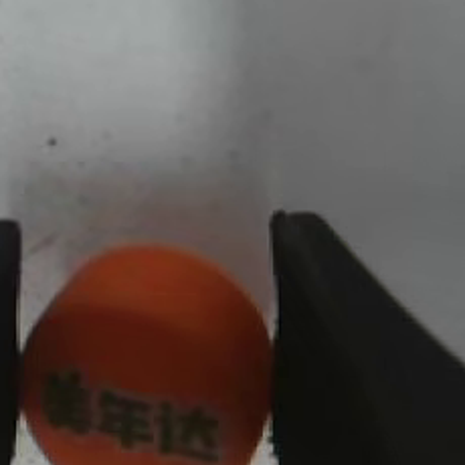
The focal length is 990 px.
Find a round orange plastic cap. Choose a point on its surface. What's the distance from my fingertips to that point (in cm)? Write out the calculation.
Where the fingertips would meet: pixel (148, 298), depth ≈ 12.1 cm
Round orange plastic cap: pixel (146, 360), depth ≈ 10.4 cm
Ahead = object depth − fingertip depth = 10.4 − 12.1 = -1.7 cm
Right of the fingertips ≈ 0.0 cm
Down from the fingertips ≈ 0.3 cm
Distance = √(ahead² + right² + down²) = √((-1.7)² + 0.0² + 0.3²) = 1.7 cm
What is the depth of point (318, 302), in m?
0.10
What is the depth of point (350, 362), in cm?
8.6
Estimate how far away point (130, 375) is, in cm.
10.5
